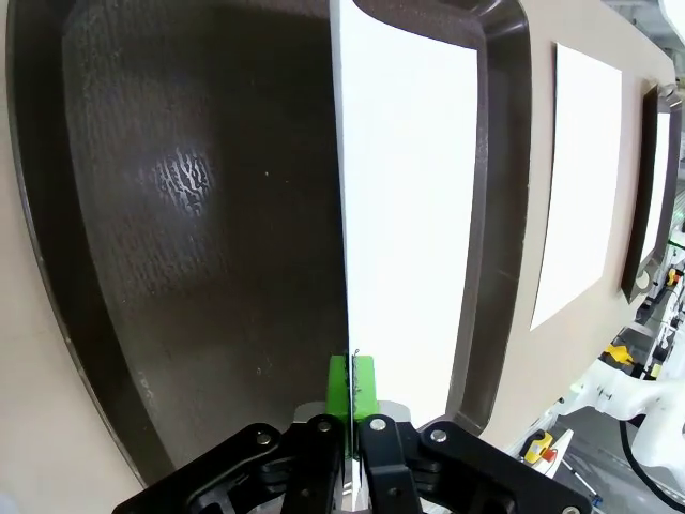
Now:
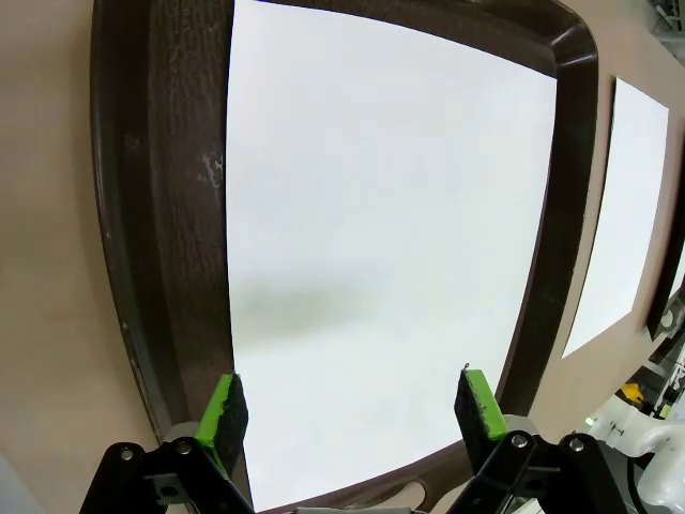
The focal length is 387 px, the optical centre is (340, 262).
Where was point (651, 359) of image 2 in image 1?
[637, 320]
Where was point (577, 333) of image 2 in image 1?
[543, 304]
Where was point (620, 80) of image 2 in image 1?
[561, 46]
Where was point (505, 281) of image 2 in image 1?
[451, 259]
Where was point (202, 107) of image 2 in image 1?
[117, 128]
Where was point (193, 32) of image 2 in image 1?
[101, 59]
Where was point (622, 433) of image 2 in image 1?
[610, 397]
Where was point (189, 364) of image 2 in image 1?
[139, 370]
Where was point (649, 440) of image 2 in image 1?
[638, 402]
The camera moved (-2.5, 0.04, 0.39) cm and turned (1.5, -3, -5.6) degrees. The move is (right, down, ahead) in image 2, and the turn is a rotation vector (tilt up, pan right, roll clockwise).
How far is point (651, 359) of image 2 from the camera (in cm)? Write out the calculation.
Same point in image 1: (637, 320)
Lens distortion: too large to triangulate
Depth by eye: about 181.8 cm
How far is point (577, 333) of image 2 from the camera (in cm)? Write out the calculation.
Same point in image 1: (543, 304)
Lens distortion: too large to triangulate
Depth by eye: about 37.1 cm
